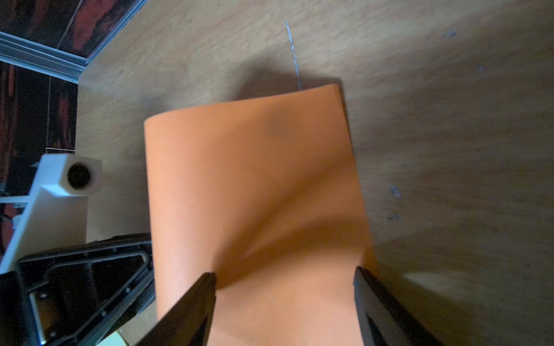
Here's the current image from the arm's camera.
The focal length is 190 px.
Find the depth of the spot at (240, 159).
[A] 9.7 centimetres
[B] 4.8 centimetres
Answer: A
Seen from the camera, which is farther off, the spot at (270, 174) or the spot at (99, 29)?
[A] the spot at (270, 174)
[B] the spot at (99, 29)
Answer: B
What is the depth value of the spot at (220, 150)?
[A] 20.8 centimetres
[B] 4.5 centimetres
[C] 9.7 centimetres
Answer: C
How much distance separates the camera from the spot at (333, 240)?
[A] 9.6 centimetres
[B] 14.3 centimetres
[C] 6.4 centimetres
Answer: A
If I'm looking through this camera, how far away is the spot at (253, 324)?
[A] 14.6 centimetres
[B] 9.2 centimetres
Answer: B
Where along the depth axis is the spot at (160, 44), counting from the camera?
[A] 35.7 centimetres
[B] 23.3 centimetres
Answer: B
